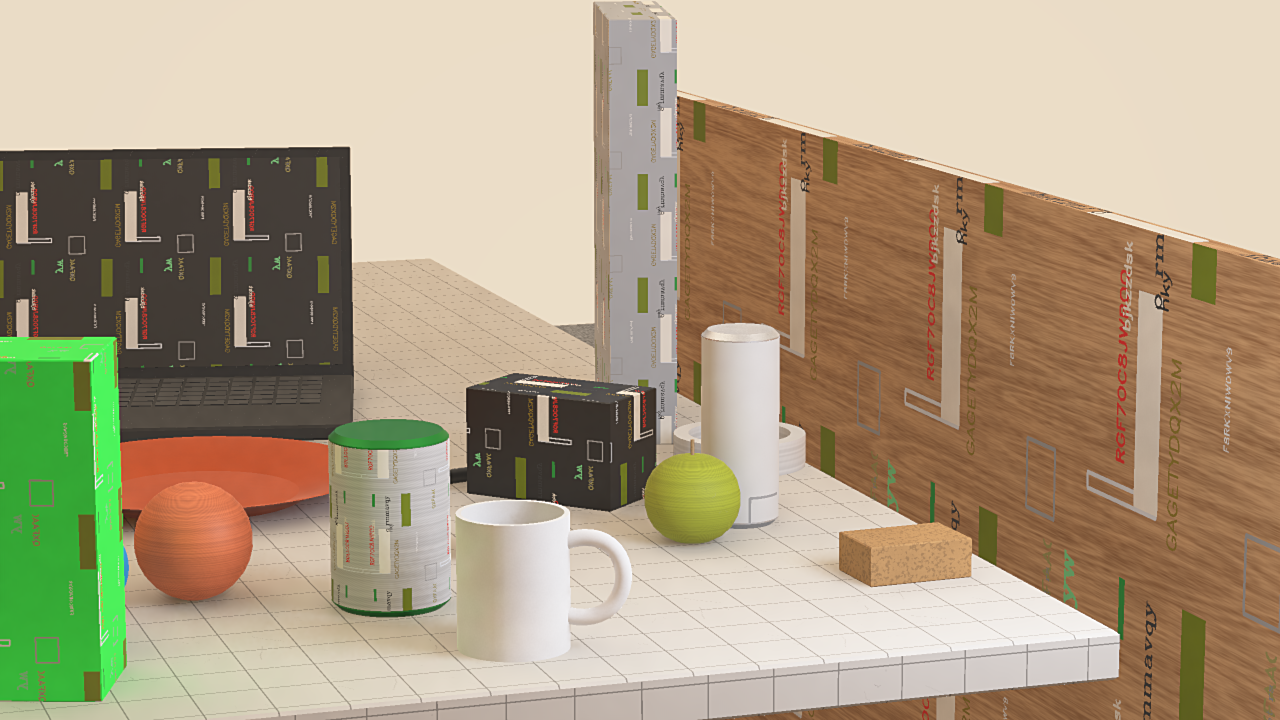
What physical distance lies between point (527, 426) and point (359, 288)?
0.966m

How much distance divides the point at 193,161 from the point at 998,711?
81.5 cm

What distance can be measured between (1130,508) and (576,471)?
1.527ft

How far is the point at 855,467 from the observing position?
2968 mm

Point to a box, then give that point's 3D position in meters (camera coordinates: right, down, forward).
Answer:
(905, 554), at (0.168, 0.123, 2.034)

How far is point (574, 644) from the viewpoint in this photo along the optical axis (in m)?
1.899

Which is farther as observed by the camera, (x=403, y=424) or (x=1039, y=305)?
(x=1039, y=305)

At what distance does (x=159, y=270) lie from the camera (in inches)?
105.28

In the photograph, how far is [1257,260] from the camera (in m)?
2.245

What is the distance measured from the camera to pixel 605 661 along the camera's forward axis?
186.3 cm

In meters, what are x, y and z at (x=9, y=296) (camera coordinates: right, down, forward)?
(-0.521, -0.053, 2.663)

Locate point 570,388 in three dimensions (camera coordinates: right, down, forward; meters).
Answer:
(-0.049, 0.020, 2.274)

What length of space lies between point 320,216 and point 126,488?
45.8 cm

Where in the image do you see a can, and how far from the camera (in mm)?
(389, 517), 1945 mm

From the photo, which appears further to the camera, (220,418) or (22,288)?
(22,288)

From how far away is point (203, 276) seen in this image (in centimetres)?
267.7

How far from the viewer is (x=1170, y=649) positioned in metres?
2.400

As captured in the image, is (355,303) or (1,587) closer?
(1,587)

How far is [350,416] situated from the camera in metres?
2.510
